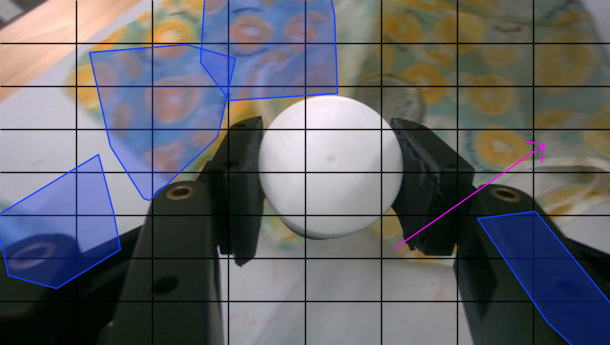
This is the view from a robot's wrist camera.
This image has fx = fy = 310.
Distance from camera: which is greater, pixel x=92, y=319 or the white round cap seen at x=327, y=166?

Seen from the camera, of pixel x=92, y=319 and the white round cap seen at x=327, y=166 the further one is the white round cap seen at x=327, y=166.

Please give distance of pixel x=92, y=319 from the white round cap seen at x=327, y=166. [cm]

The vector from pixel x=92, y=319 to the white round cap seen at x=327, y=166 has a length of 6.9 cm.

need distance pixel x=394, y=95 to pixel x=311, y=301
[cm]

Taking depth into account, pixel x=394, y=95 and pixel x=311, y=301 are 18.6 cm apart.

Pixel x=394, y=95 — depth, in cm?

The estimated depth of pixel x=394, y=95 from the camera is 27.7 cm.

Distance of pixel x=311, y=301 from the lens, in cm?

The distance from the camera to pixel x=311, y=301 comes out to 23.1 cm.

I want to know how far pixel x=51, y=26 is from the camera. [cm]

In this image, the depth of pixel x=51, y=26 is roughly 33.4 cm.

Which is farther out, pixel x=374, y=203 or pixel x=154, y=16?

Seen from the camera, of pixel x=374, y=203 and pixel x=154, y=16 the further one is pixel x=154, y=16.

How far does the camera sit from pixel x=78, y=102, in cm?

The camera is separated from pixel x=78, y=102 by 27.5 cm.

